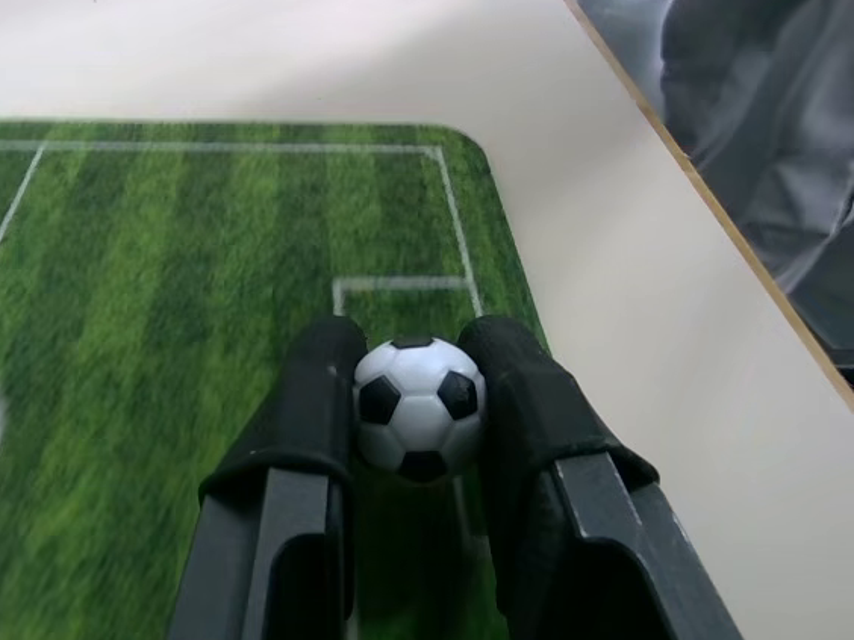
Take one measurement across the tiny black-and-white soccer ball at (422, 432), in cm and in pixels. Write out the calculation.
Physical size ≈ 1.9 cm
Edge pixels: (417, 343), (426, 482)
Size in pixels = sqrt((426 - 417)^2 + (482 - 343)^2) = 139 px
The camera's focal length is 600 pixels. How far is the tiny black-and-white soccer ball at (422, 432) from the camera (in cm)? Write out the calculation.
Depth = focal length * physical size / size in pixels = 600 * 1.9 / 139 = 8.2 cm
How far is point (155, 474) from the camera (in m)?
0.103
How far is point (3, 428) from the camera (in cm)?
10.7
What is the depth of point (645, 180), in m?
0.174
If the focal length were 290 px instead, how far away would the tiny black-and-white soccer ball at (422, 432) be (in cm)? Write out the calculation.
Depth = focal length * physical size / size in pixels = 290 * 1.9 / 139 = 4.0 cm
